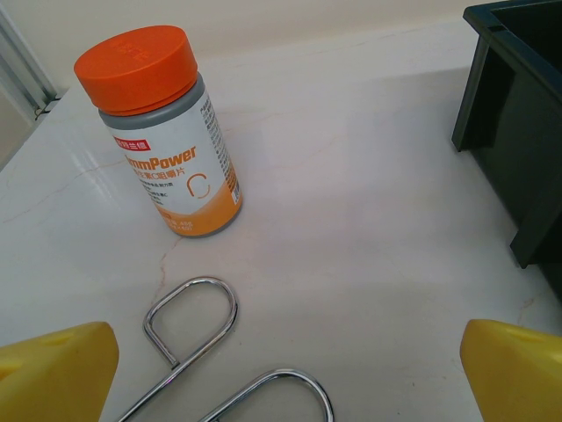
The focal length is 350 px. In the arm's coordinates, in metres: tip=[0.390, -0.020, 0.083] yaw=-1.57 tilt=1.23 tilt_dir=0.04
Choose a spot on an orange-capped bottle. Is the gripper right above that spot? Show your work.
Orange-capped bottle: pixel (162, 131)
Going straight down, the gripper lands at: (308, 411)
Offset right in the picture ≈ -0.054 m
Offset up in the picture ≈ 0.094 m
Picture right, in the arm's axes = (cos(yaw), sin(yaw)) = (cos(-1.57), sin(-1.57)) = (0.001, -1.000)
Picture up, in the arm's axes = (-sin(yaw), cos(yaw)) = (1.000, 0.001)
Move = offset right · picture right + offset up · picture up = -0.054 · (0.001, -1.000) + 0.094 · (1.000, 0.001) = (0.094, 0.054) m
Target = tip + move = (0.390, -0.020) + (0.094, 0.054) = (0.484, 0.034) m
Distance to move = √(0.094² + 0.054²) = 0.108 m
Lined up (within 0.02 m)? 0.108 ≥ 0.02, so no
